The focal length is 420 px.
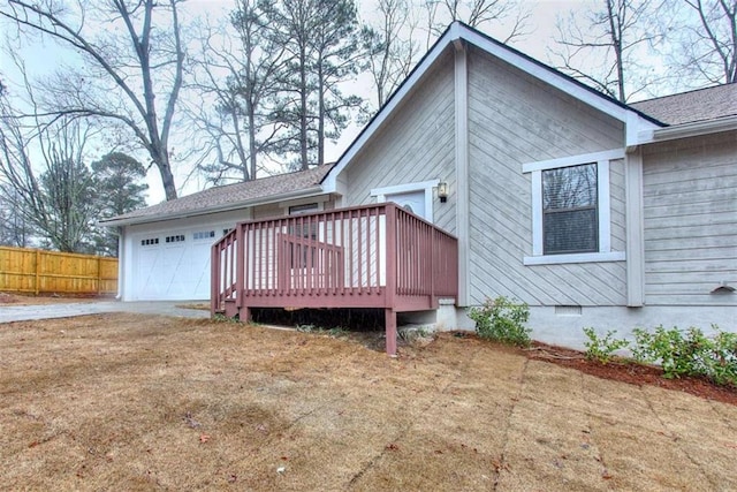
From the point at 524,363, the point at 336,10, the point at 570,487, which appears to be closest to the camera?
the point at 570,487

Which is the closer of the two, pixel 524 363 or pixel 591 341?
pixel 524 363

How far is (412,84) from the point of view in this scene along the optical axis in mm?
8133

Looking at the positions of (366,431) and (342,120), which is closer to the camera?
(366,431)

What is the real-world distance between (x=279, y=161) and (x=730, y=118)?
1750 cm

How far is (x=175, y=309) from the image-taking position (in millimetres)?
8688

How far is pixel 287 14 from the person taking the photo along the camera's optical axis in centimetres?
1867

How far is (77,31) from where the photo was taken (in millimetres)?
18438

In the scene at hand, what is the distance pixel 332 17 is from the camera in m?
18.4

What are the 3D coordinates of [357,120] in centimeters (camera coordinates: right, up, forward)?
(-50, 571, 1927)

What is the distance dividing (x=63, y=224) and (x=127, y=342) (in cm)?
2056

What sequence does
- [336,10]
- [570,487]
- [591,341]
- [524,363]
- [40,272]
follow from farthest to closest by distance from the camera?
[336,10]
[40,272]
[591,341]
[524,363]
[570,487]

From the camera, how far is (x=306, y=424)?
3014 mm

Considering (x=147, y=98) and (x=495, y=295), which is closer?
(x=495, y=295)

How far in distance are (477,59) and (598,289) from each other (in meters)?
4.68

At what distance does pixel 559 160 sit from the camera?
23.2 ft

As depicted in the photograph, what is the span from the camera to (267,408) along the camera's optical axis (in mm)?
3229

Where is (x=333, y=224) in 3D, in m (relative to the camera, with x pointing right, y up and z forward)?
(-0.47, 0.29, 5.70)

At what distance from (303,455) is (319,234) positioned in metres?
3.82

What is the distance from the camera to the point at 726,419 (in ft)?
12.9

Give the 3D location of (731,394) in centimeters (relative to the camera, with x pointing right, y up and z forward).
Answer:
(407, -167, 475)

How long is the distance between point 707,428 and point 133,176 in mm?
29302

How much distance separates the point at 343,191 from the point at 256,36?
14.2m
